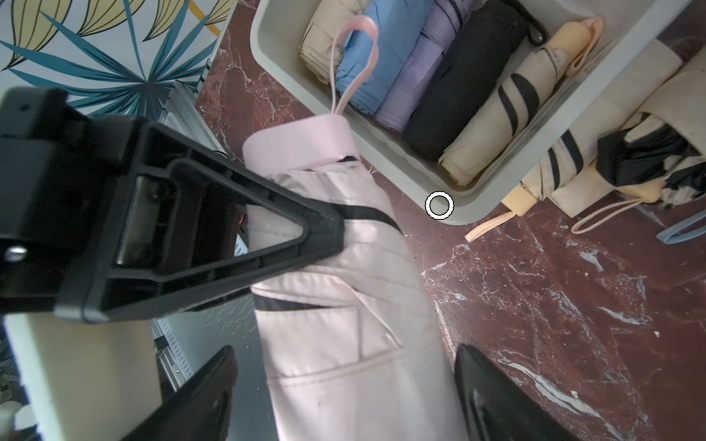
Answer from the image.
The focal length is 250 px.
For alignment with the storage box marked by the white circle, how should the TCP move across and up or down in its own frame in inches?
right: 3in; up: 0in
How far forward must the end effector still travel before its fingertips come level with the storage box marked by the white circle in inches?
5in
